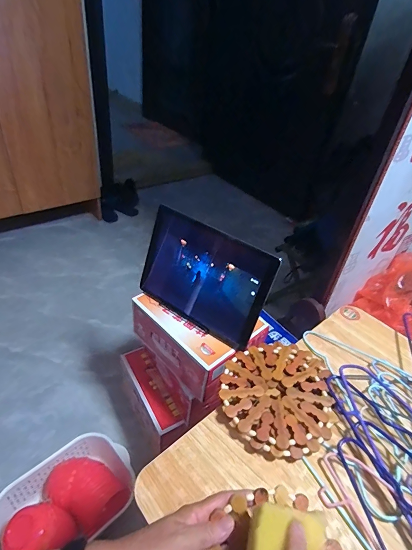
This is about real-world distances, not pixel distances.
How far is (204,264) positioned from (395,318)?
57.6 centimetres

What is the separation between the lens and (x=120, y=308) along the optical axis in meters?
1.37

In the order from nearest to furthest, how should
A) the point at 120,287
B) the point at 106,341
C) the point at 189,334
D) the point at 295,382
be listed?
the point at 295,382, the point at 189,334, the point at 106,341, the point at 120,287

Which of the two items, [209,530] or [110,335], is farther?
[110,335]

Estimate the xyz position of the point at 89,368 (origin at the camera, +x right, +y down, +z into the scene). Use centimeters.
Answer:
(-38.9, 31.1, 111.3)

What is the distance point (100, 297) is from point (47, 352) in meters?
0.31

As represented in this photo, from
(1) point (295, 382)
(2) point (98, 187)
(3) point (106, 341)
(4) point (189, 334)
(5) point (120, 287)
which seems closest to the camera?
(1) point (295, 382)

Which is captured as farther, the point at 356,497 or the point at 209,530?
the point at 356,497

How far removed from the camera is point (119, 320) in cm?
133.3

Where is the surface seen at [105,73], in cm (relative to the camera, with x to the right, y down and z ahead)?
(-50.1, -100.2, 166.3)

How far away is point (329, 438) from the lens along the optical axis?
463 mm

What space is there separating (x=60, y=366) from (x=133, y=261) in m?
0.64

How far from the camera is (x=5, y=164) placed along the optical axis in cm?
121.5

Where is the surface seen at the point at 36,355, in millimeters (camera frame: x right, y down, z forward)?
(-584, 279, 1154)

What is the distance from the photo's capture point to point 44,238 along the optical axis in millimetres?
1594

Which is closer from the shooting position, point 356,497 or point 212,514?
point 212,514

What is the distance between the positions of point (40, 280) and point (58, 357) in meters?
0.40

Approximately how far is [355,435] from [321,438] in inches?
1.98

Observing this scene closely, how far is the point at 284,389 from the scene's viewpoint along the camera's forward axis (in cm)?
50.1

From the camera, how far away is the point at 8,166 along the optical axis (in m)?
1.23

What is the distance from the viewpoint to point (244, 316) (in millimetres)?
685

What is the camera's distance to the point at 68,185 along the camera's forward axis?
1.66 metres

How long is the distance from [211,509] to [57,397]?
0.84m
